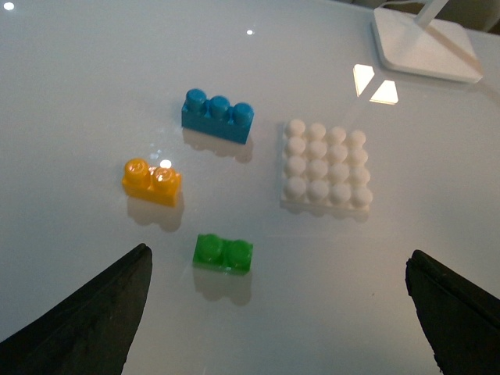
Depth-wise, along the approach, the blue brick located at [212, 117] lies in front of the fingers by 321 millimetres.
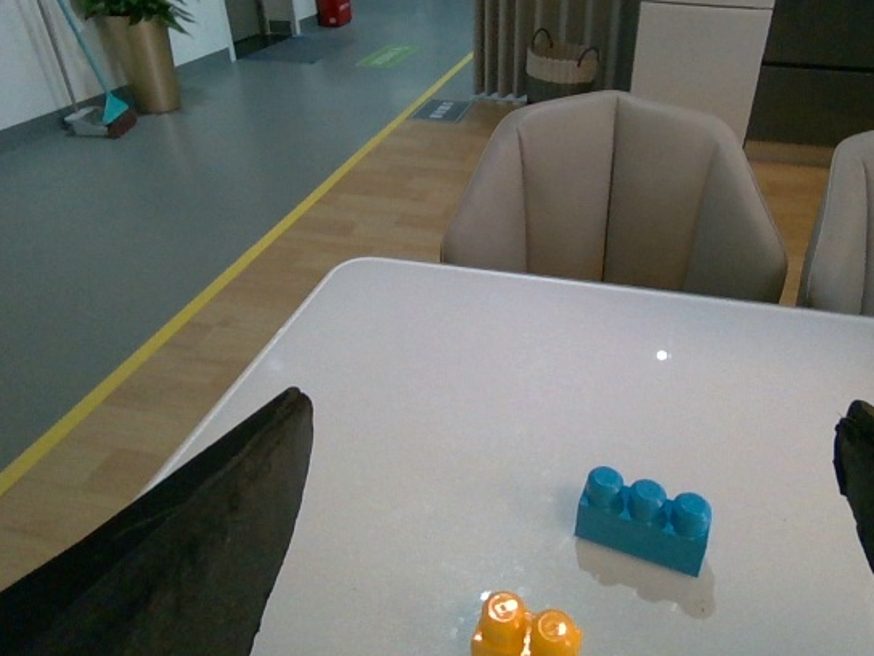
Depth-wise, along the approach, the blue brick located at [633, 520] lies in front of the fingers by 231 millimetres.
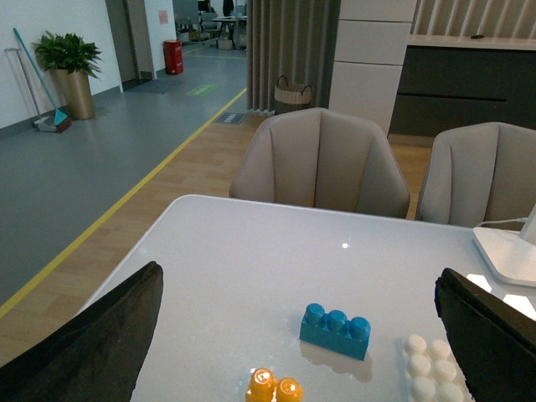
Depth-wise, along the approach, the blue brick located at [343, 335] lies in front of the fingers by 223 millimetres.
